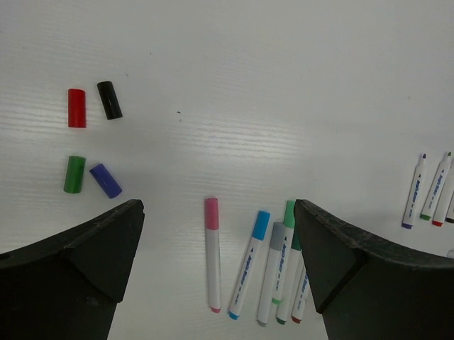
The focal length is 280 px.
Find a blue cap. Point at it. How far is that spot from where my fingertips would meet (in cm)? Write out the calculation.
Where the fingertips would meet: pixel (218, 204), depth ≈ 14.9 cm
Blue cap: pixel (262, 219), depth ≈ 30.3 cm
Forward = object depth - fingertip depth = 30.3 - 14.9 = 15.4 cm
Right of the fingertips ≈ 4.3 cm
Down from the fingertips ≈ 3.4 cm
Total distance = sqrt(forward^2 + right^2 + down^2) = sqrt(15.4^2 + 4.3^2 + 3.4^2) = 16.3 cm
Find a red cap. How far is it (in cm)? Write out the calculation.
Location: (76, 95)
Edges: (76, 89), (76, 127)
Span in pixels = 127 - 89 = 38 px
Actual span ≈ 2.9 cm
Distance from the camera = focal length * actual span / span in pixels = 280 * 2.9 / 38 = 21.4 cm
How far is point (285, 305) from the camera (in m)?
0.328
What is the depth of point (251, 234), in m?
0.304
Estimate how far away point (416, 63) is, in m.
0.374
